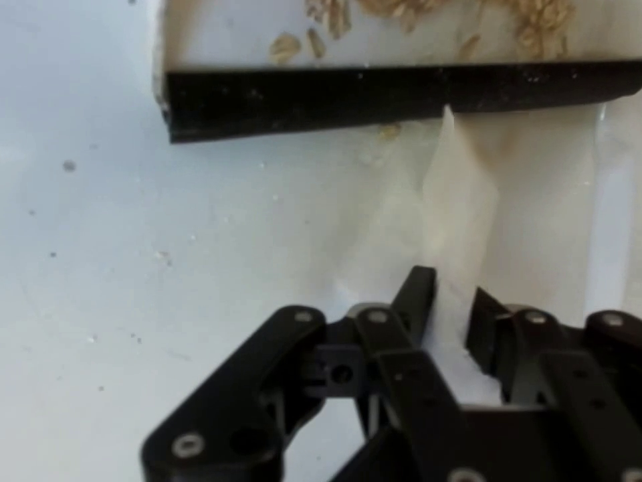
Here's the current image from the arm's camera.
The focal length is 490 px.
From the camera, how far is pixel (x=596, y=144)?

217 mm or so.

Determine the distance from pixel (x=110, y=208) to the sheet at pixel (x=459, y=208).

About 104 mm.

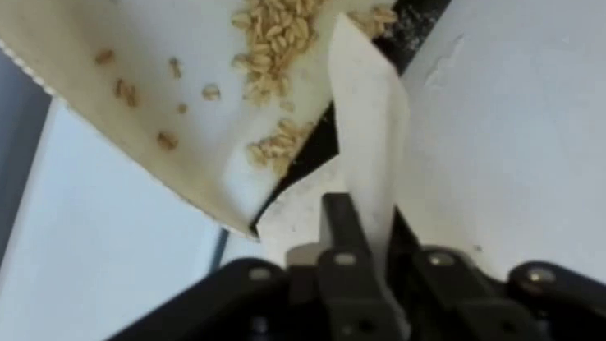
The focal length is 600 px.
From the camera, how far is pixel (x=80, y=206)?

238 mm or so.

Determine the distance from pixel (x=436, y=174) to pixel (x=143, y=97).

About 119 mm.

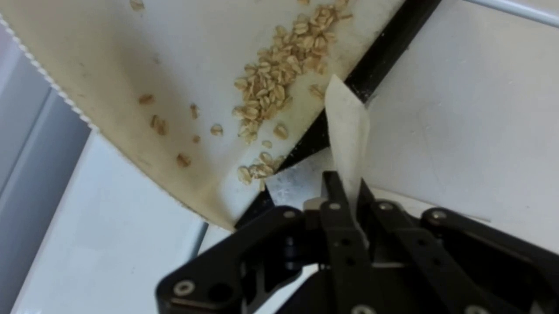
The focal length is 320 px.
From the camera, how far is the white dustpan at pixel (x=175, y=48)?

196 mm or so.

Determine the distance from pixel (x=8, y=221) to the white dustpan at pixel (x=175, y=48).

About 182 mm.

